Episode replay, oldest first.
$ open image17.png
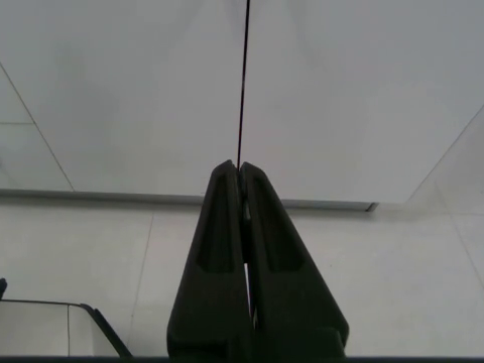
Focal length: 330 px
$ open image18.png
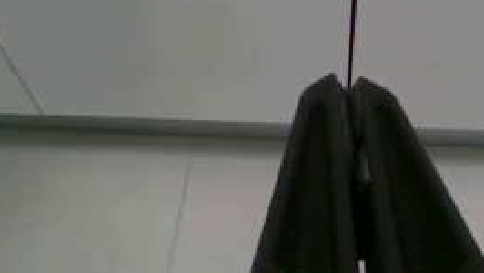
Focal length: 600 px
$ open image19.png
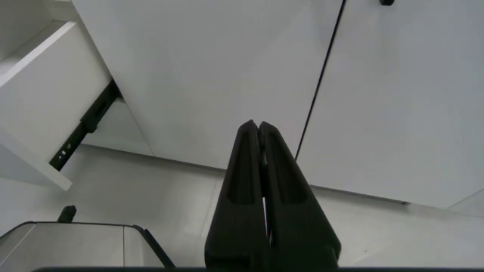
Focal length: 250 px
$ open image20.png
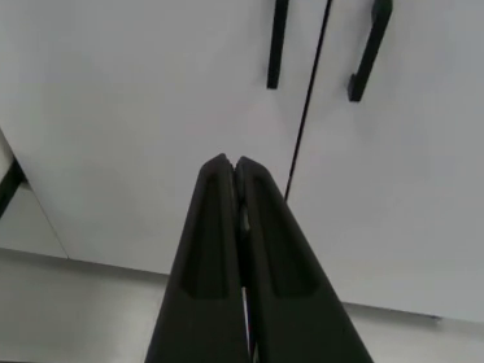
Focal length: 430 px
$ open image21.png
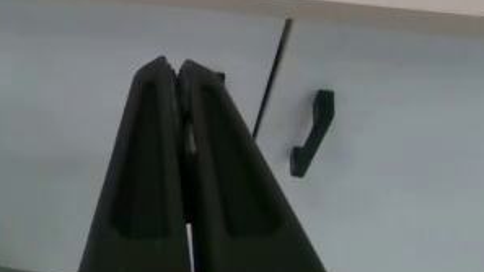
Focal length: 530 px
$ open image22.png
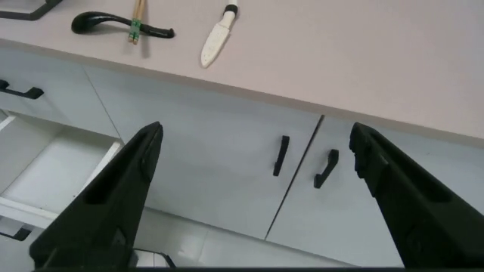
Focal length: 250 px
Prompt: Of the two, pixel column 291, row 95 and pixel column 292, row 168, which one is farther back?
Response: pixel column 292, row 168

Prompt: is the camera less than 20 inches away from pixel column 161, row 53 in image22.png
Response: Yes.

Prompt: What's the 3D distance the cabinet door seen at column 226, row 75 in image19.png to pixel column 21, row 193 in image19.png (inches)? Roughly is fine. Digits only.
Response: 30

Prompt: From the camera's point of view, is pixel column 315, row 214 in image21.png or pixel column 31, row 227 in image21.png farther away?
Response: pixel column 31, row 227 in image21.png

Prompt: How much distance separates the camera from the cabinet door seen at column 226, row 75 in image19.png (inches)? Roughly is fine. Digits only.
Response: 16

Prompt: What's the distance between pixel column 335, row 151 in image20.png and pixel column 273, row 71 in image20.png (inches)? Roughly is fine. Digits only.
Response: 5

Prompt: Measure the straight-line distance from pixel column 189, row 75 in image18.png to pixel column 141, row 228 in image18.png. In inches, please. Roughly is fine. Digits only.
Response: 9

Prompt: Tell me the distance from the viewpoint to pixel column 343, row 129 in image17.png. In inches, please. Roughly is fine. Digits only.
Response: 23

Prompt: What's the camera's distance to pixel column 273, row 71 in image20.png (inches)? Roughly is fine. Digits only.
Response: 15

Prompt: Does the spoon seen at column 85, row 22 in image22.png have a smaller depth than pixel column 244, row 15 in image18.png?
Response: Yes.

